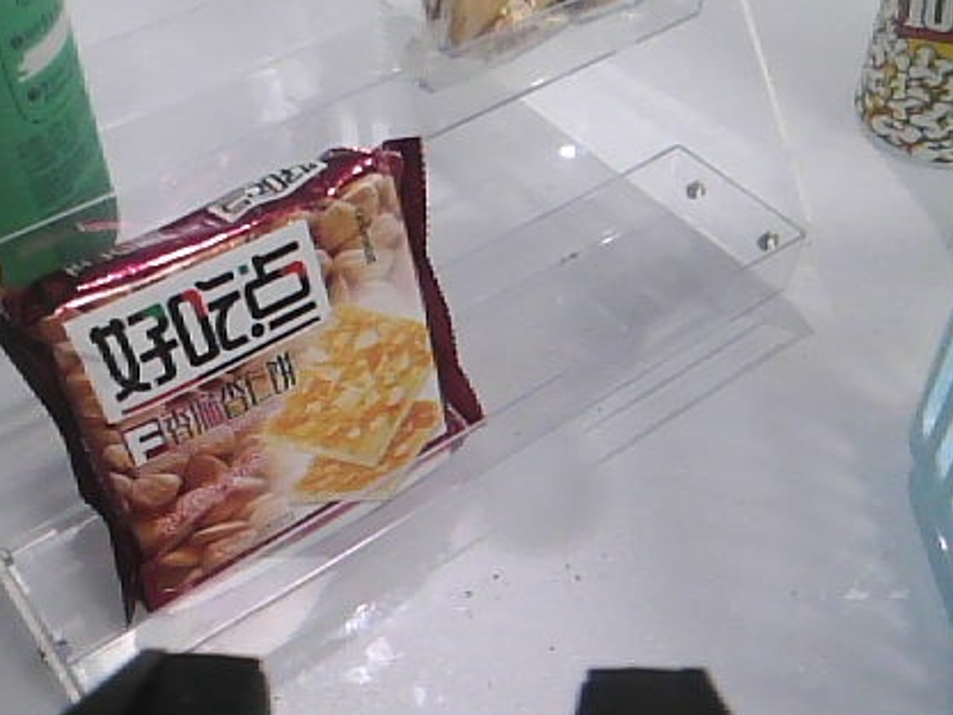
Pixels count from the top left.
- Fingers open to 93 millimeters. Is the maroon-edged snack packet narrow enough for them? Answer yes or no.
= no
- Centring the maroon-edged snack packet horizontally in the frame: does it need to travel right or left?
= right
